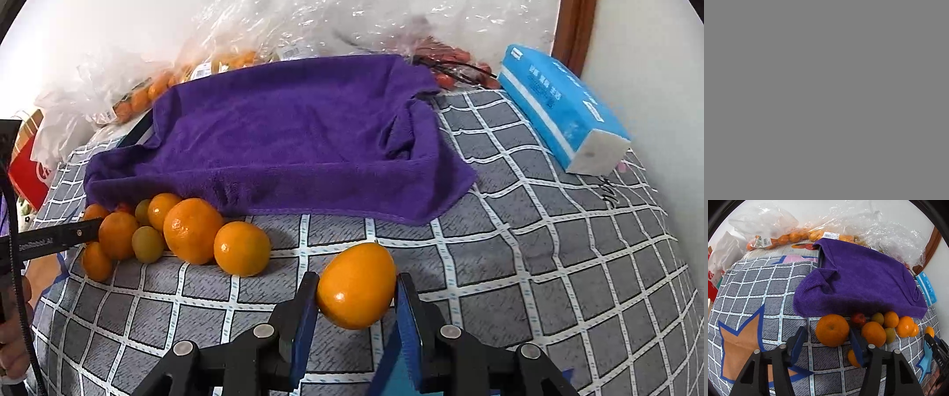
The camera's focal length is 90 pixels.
(1) Let me know the depth of the spot at pixel (886, 278).
Solution: Close to 21.2 centimetres.
(2) Please tell me whether the spot at pixel (833, 357) or the spot at pixel (870, 288) is farther from the camera.
Solution: That's the spot at pixel (870, 288).
(3) How far is the big orange @ (832, 330) from me, looking through this camera?
Solution: It's about 9.9 centimetres away.
(4) The purple towel @ (859, 284): how much farther than the spot at pixel (894, 332)?
Solution: That's about 6.0 centimetres.
(5) Which one is closer up, the spot at pixel (869, 295) or the spot at pixel (826, 241)?
Solution: Going with the spot at pixel (869, 295).
(6) Estimate how far from the lens the spot at pixel (849, 252) is.
Solution: I'd estimate 22.8 centimetres.
